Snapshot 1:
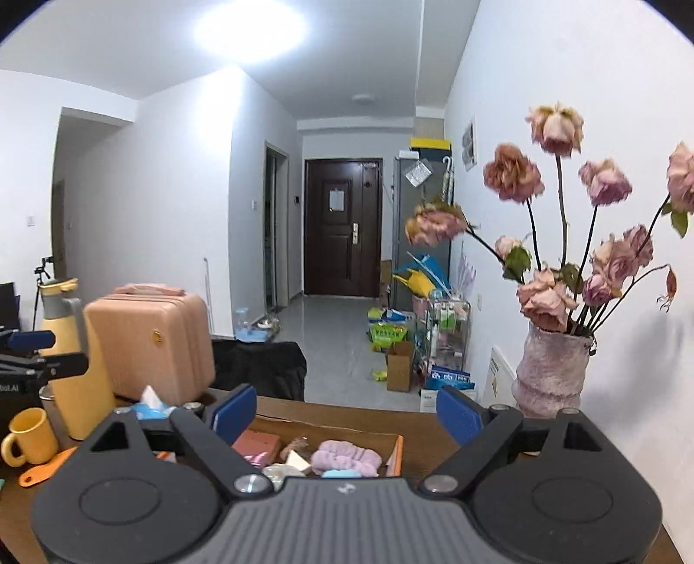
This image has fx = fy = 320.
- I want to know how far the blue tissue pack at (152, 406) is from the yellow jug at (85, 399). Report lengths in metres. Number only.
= 0.15
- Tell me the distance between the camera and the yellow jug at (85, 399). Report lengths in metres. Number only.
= 0.45
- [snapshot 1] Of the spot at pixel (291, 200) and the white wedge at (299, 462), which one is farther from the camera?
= spot at pixel (291, 200)
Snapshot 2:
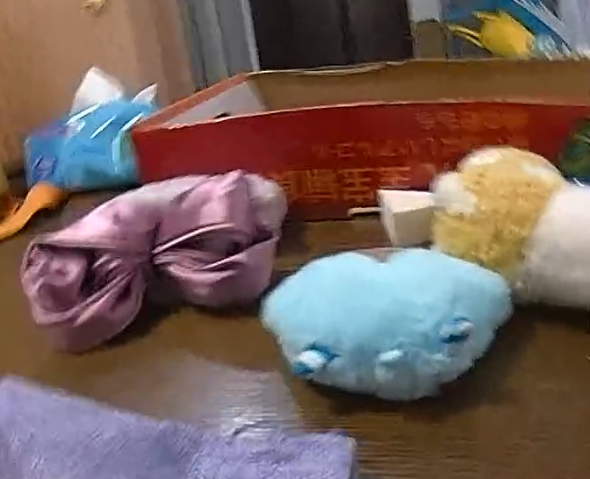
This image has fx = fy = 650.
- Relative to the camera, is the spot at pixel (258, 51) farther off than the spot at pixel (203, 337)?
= yes
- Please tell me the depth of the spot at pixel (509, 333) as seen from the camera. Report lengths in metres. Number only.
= 0.25
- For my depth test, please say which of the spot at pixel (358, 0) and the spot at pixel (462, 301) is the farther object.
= spot at pixel (358, 0)
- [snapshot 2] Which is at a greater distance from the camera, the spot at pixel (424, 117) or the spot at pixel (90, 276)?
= spot at pixel (424, 117)
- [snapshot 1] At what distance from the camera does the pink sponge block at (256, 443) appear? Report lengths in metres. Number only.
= 0.49
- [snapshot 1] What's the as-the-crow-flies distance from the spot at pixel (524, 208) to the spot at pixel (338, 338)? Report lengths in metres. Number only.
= 2.39
